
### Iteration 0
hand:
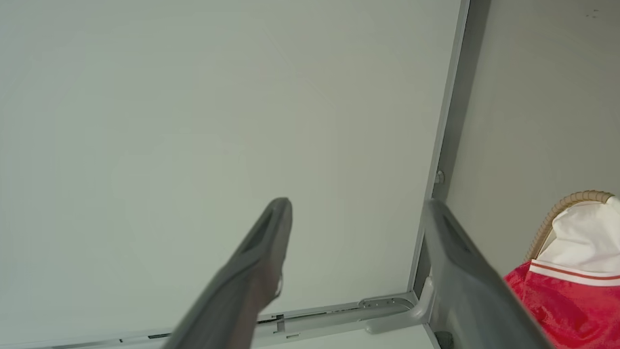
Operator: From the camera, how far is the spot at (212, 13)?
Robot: 61.6 cm
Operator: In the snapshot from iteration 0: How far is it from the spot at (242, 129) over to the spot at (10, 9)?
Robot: 41.6 cm

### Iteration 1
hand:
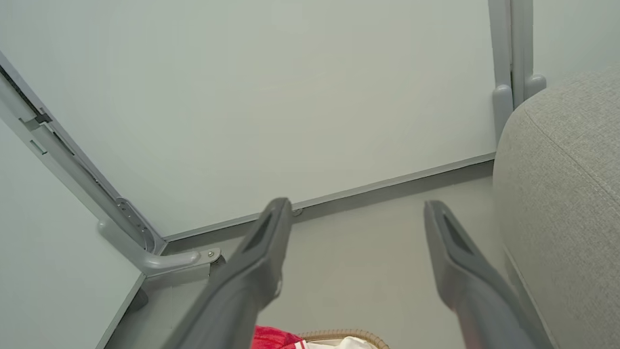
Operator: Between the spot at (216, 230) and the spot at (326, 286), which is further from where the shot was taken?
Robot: the spot at (216, 230)

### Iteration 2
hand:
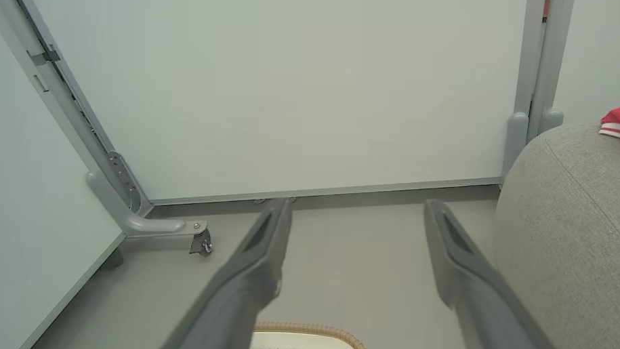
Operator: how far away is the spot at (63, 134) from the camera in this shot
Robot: 73.1 cm
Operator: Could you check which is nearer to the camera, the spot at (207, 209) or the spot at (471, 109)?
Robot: the spot at (471, 109)
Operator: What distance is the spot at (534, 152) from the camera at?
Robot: 39.9 cm
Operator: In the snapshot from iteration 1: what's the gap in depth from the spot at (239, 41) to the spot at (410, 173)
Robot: 11.8 cm
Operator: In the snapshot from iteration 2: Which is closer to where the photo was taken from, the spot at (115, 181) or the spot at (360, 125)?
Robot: the spot at (360, 125)

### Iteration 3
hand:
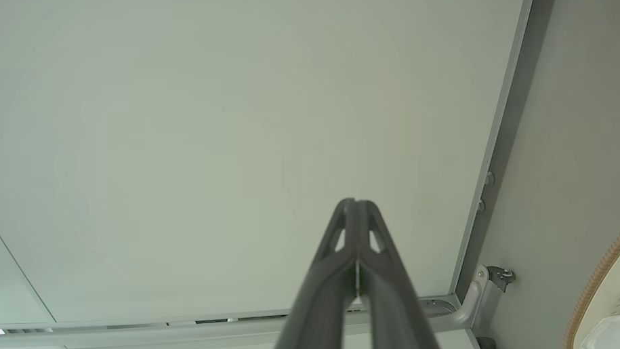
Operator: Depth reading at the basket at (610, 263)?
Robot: 34.6 cm
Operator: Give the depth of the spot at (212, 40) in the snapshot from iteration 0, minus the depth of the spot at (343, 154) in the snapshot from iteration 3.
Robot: -10.6 cm
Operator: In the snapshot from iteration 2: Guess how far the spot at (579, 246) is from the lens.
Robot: 27.8 cm
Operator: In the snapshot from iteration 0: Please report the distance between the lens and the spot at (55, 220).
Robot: 74.5 cm
